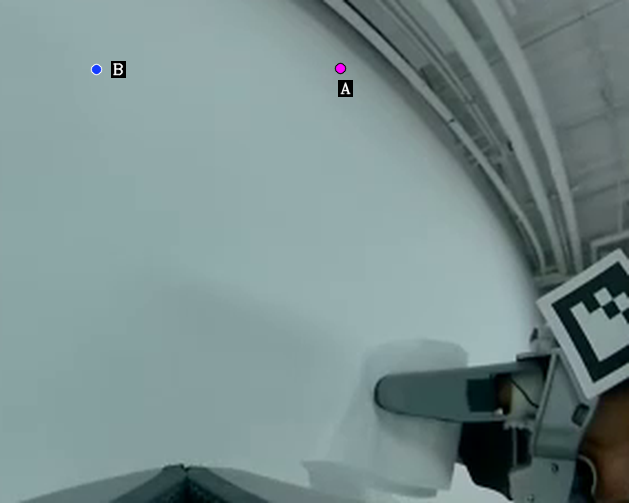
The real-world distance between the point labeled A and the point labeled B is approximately 84.9 cm.
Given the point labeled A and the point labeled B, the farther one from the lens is the point labeled A.
